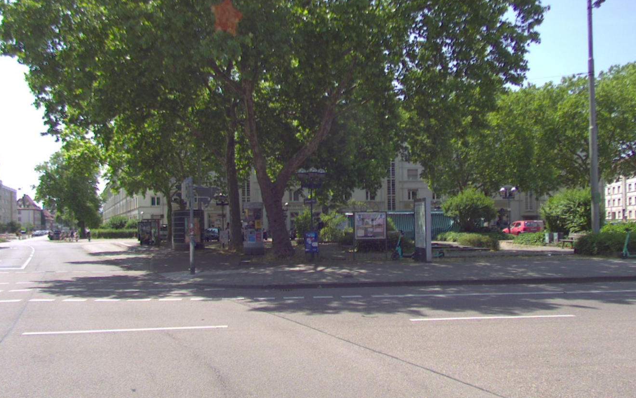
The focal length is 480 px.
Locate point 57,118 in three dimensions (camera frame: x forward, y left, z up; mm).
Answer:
(27642, 15100, 4512)

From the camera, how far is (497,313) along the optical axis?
9067 millimetres

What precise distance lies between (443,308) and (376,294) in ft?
9.93

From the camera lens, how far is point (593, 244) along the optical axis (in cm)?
2101

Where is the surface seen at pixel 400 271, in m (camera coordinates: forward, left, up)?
(16.75, -2.86, -2.48)

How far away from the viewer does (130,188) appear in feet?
160

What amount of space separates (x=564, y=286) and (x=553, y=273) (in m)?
2.16

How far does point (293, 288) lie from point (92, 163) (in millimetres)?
30584

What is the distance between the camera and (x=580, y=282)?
13.9 meters

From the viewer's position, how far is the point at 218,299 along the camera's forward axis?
37.8ft

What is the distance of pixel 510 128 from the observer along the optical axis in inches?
1863

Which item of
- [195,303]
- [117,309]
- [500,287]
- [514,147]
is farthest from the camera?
[514,147]

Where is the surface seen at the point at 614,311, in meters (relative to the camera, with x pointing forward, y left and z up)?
(9.33, -5.69, -2.11)

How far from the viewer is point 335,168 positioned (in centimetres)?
2920

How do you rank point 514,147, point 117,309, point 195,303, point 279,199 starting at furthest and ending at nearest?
point 514,147 > point 279,199 > point 195,303 > point 117,309

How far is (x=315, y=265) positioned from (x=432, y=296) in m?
8.84

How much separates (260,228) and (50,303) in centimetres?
1551

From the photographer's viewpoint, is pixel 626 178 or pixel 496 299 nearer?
pixel 496 299

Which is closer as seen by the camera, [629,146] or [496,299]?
[496,299]

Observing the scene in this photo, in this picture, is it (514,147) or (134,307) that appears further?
(514,147)

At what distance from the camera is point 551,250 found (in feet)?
91.9

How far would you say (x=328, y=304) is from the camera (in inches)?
406

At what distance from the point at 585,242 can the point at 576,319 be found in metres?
15.2
